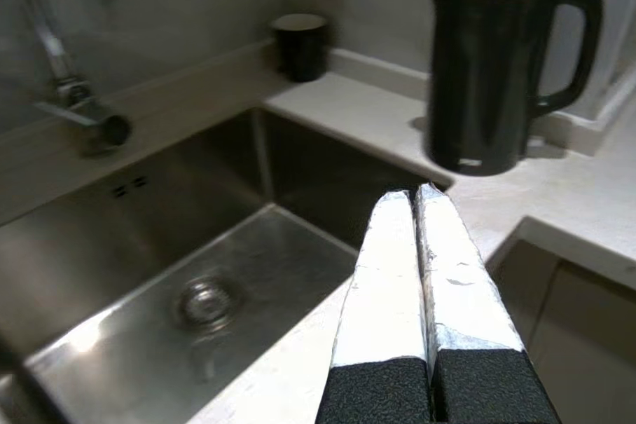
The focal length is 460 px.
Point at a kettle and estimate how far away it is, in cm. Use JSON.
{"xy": [496, 4], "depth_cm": 47.0}
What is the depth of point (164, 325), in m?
0.68
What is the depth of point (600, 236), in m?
0.52
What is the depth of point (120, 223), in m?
0.66
